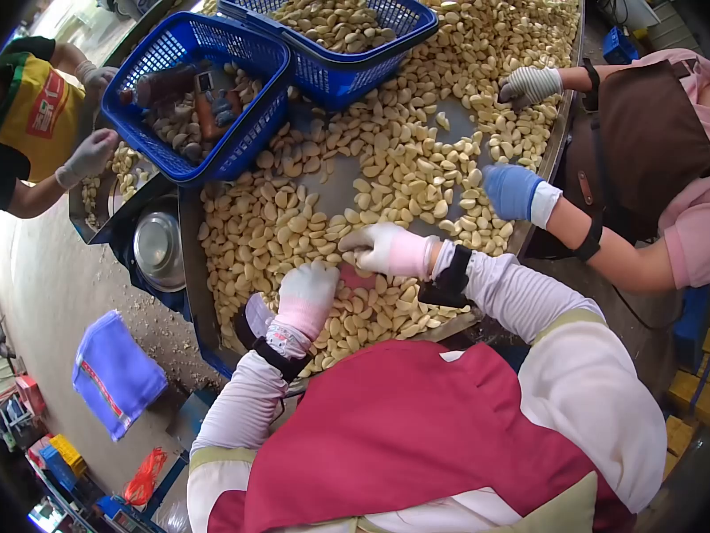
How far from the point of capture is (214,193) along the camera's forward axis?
45.5 cm

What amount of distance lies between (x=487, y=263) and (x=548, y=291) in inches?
3.47

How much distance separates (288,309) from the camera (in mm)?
381

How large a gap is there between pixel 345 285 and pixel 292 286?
0.110 metres

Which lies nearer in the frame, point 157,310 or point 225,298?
point 225,298

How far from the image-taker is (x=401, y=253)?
339 millimetres

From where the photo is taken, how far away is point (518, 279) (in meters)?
0.288

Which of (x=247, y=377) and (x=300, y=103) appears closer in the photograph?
(x=247, y=377)

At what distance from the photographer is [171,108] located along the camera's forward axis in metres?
0.355

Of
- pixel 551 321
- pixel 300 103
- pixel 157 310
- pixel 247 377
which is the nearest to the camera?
pixel 551 321

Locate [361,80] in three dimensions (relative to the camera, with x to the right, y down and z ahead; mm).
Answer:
(8, -274, 332)

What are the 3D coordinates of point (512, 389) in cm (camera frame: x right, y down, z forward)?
(11.1, 8.7, 15.5)

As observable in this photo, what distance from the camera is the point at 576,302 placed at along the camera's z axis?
0.245 metres

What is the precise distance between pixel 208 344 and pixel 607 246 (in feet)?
2.243

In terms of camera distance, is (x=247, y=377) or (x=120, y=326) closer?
(x=247, y=377)

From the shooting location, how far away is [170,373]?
1266 millimetres

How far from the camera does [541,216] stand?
1.021 ft

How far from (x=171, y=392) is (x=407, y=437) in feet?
5.776

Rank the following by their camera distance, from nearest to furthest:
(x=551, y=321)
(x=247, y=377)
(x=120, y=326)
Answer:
(x=551, y=321)
(x=247, y=377)
(x=120, y=326)

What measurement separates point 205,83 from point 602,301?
7.892 ft

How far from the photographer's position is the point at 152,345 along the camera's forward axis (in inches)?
49.43

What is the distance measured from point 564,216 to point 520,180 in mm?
83

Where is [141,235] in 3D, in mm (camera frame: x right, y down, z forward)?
(-418, -59, 408)
